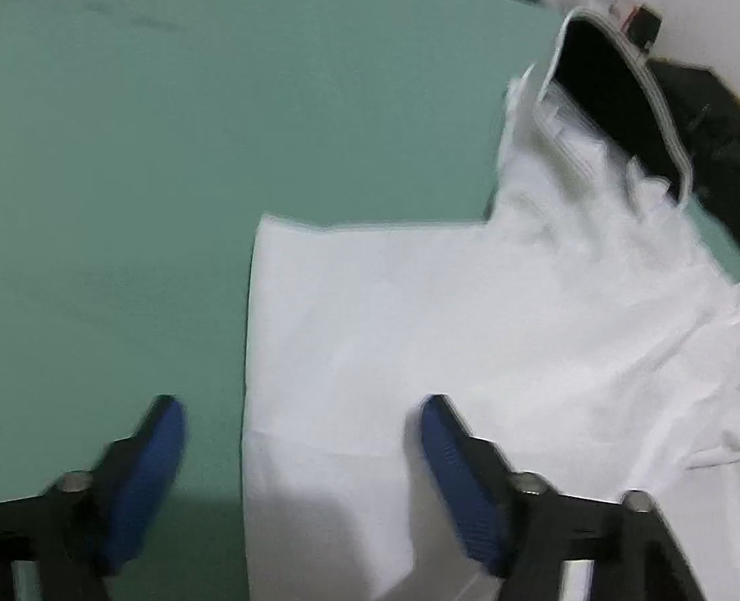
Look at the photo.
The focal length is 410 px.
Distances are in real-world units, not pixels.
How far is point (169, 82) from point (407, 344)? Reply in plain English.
I get 0.232 m.

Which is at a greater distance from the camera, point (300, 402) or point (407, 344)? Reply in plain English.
Point (407, 344) is deeper.

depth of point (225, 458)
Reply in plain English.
Looks like 0.122 m.

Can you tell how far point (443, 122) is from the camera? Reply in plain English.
Depth: 0.274 m.

